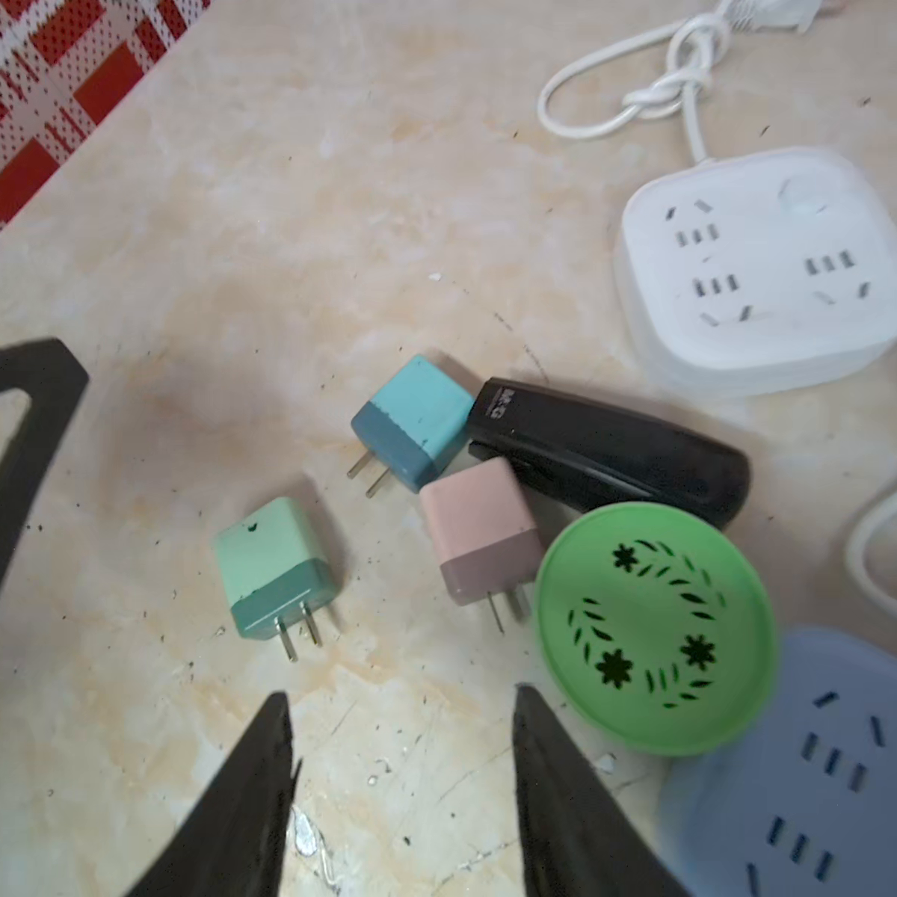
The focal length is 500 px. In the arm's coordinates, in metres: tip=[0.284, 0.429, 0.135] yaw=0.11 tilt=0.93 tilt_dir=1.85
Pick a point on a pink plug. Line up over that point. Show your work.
Pink plug: pixel (481, 528)
Where the gripper would land: (454, 708)
Error right in the image ≈ 0.017 m
Error up in the image ≈ 0.061 m
Image right, in the arm's axes = (cos(yaw), sin(yaw)) = (cos(0.11), sin(0.11)) = (0.994, 0.110)
Image up, in the arm's axes = (-sin(yaw), cos(yaw)) = (-0.110, 0.994)
Move = error right × image right + error up × image up = 0.017 × (0.994, 0.110) + 0.061 × (-0.110, 0.994) = (0.010, 0.063) m
New position = tip + move = (0.284, 0.429) + (0.010, 0.063) = (0.294, 0.492) m
Length of the move = √(0.010² + 0.063²) = 0.064 m
Lined up already (within 0.02 m)? 0.064 ≥ 0.02, so no
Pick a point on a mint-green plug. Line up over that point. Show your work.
Mint-green plug: pixel (274, 570)
Where the gripper would land: (454, 708)
Error right in the image ≈ -0.069 m
Error up in the image ≈ 0.049 m
Image right, in the arm's axes = (cos(yaw), sin(yaw)) = (cos(0.11), sin(0.11)) = (0.994, 0.110)
Image up, in the arm's axes = (-sin(yaw), cos(yaw)) = (-0.110, 0.994)
Move = error right × image right + error up × image up = -0.069 × (0.994, 0.110) + 0.049 × (-0.110, 0.994) = (-0.074, 0.041) m
New position = tip + move = (0.284, 0.429) + (-0.074, 0.041) = (0.210, 0.470) m
Length of the move = √((-0.074)² + 0.041²) = 0.085 m
Lined up already (within 0.02 m)? 0.085 ≥ 0.02, so no
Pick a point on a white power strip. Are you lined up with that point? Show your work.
White power strip: pixel (764, 264)
Where the gripper would land: (454, 708)
Error right in the image ≈ 0.140 m
Error up in the image ≈ 0.153 m
Image right, in the arm's axes = (cos(yaw), sin(yaw)) = (cos(0.11), sin(0.11)) = (0.994, 0.110)
Image up, in the arm's axes = (-sin(yaw), cos(yaw)) = (-0.110, 0.994)
Move = error right × image right + error up × image up = 0.140 × (0.994, 0.110) + 0.153 × (-0.110, 0.994) = (0.122, 0.167) m
New position = tip + move = (0.284, 0.429) + (0.122, 0.167) = (0.406, 0.596) m
Length of the move = √(0.122² + 0.167²) = 0.207 m
Lined up (within 0.02 m)? 0.207 ≥ 0.02, so no
